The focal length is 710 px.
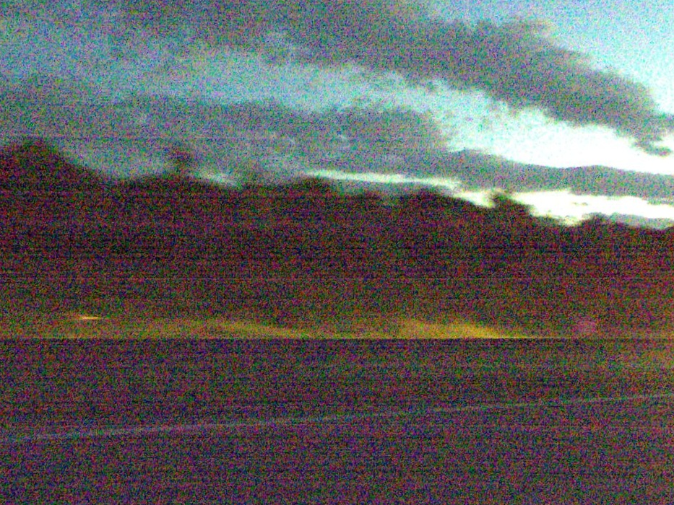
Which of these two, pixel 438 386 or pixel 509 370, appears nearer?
pixel 438 386

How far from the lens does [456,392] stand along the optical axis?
1282 centimetres

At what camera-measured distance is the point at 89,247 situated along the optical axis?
33.9m

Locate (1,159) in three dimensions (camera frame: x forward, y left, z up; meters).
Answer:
(34.13, 16.15, 4.29)

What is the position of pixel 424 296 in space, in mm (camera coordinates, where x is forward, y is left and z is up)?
(41846, -5087, -2540)

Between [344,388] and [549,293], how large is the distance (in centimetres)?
3995

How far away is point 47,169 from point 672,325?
41242 millimetres

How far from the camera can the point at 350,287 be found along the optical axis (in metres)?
40.0

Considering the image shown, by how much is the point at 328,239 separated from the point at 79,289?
14.3 meters

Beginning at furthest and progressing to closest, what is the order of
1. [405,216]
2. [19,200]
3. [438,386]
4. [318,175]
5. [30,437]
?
[405,216]
[318,175]
[19,200]
[438,386]
[30,437]

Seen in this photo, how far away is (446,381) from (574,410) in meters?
2.55

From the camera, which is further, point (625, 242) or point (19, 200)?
point (625, 242)

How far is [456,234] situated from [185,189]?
17.9 metres

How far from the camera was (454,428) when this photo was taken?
8.96 metres

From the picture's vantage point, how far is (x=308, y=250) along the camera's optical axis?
39764mm

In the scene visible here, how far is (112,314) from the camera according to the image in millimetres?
30426

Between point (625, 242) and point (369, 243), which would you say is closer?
point (369, 243)

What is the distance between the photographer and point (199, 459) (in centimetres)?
667

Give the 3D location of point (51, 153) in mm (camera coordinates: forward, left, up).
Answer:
(37872, 15184, 5061)

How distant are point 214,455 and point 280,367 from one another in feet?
13.9

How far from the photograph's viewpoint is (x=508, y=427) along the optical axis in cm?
918

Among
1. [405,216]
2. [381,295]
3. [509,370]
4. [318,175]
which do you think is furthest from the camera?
[405,216]

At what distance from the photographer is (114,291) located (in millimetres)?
31894
